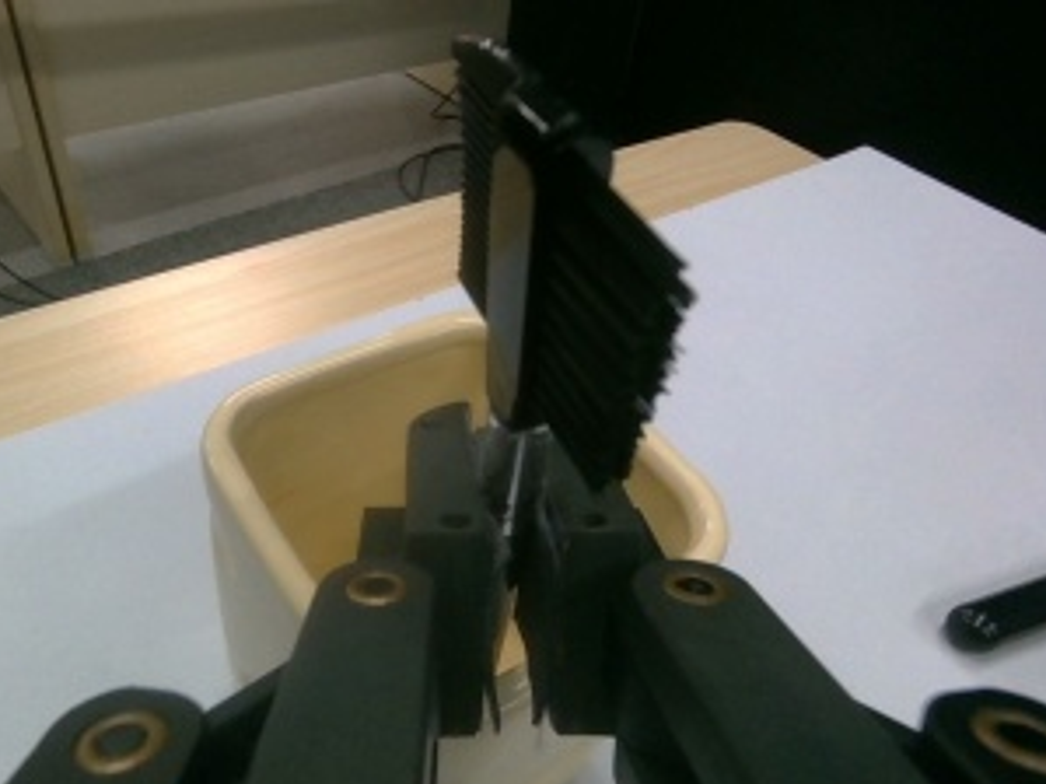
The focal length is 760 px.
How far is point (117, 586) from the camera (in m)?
0.237
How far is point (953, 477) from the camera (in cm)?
31.4
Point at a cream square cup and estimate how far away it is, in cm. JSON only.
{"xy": [302, 435], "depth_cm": 16.4}
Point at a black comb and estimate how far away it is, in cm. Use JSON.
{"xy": [571, 271], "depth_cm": 6.9}
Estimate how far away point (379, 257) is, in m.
0.417
